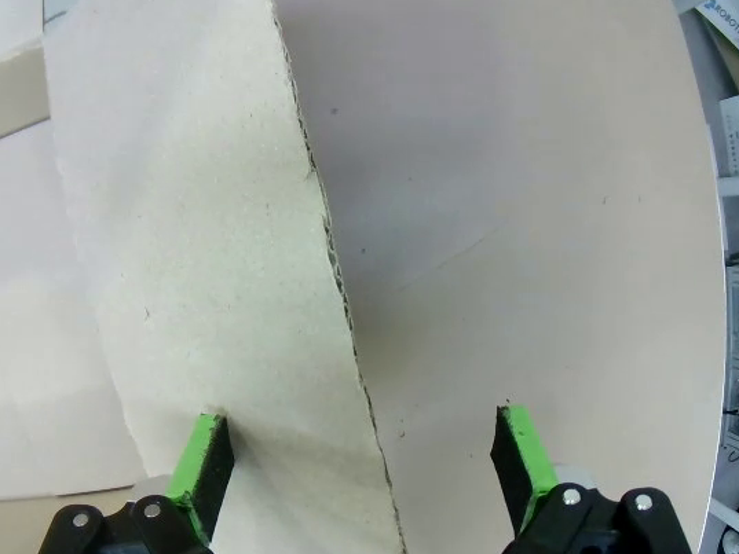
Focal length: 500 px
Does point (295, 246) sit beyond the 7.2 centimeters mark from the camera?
yep

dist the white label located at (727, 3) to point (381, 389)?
159.4 centimeters

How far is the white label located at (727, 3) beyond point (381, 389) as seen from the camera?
75.0 centimeters

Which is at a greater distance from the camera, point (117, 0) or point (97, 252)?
point (97, 252)

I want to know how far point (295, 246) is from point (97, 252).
8.5 centimeters

